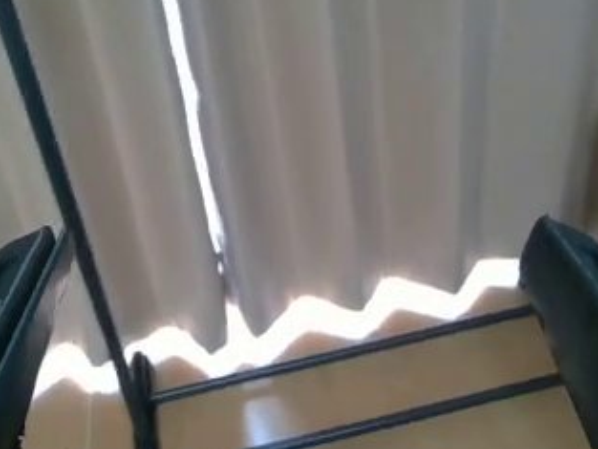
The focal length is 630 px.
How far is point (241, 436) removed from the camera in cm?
95.1

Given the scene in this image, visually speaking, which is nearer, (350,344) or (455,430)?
(455,430)

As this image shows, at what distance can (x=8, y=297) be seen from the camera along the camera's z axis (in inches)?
5.88

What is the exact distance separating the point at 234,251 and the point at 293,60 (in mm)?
316

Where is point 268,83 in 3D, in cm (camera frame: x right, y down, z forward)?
(-4.7, -20.7, 93.1)

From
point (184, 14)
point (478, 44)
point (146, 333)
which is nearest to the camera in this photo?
point (184, 14)

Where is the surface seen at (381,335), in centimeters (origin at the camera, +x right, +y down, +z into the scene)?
(14.3, 19.6, 110.5)

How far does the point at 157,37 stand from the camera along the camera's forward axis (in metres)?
0.822

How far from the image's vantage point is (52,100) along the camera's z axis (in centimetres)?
85.6

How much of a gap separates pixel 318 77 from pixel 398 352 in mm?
479

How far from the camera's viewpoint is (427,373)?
1.025m

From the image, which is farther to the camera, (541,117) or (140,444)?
(541,117)

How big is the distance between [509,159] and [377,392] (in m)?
0.450

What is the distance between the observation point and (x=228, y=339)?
1.100m

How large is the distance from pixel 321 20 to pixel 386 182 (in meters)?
0.301

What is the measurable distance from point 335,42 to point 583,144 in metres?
0.482

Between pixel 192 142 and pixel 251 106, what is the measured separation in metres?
0.103

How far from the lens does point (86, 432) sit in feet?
3.217

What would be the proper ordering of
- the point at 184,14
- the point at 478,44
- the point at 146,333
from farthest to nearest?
the point at 146,333 > the point at 478,44 > the point at 184,14

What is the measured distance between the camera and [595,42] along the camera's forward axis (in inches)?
39.38

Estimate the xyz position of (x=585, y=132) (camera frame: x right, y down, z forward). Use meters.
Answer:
(0.471, -0.150, 1.079)

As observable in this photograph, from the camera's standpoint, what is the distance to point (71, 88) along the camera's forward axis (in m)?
0.868

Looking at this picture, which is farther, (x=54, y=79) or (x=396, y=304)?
(x=396, y=304)
